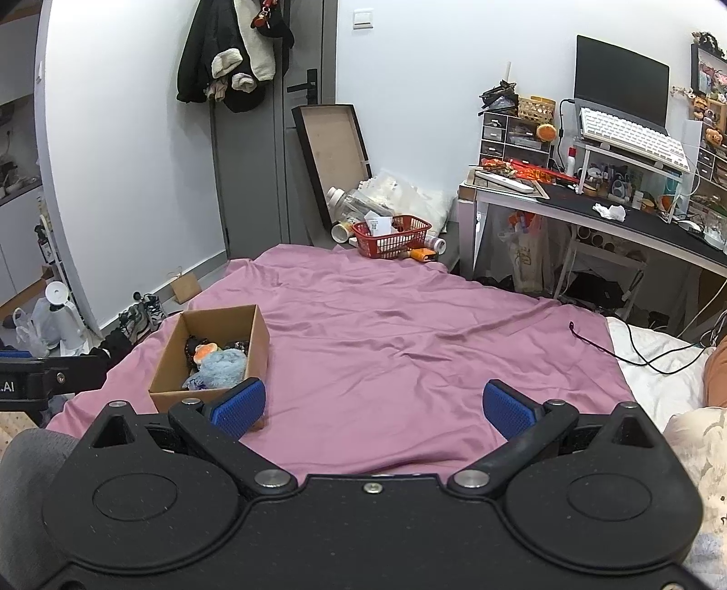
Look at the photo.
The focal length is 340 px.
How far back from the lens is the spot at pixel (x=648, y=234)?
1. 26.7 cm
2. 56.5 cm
2.
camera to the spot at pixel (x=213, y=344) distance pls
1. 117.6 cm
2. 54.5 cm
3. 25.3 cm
2.
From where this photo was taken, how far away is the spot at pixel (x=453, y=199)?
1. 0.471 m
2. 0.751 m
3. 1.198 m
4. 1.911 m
3.
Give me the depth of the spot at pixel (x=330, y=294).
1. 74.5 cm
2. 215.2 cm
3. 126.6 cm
1.
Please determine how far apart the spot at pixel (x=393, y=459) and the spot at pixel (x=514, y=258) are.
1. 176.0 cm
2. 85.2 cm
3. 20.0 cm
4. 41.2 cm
2.
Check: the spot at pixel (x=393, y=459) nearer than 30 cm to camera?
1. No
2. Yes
1.
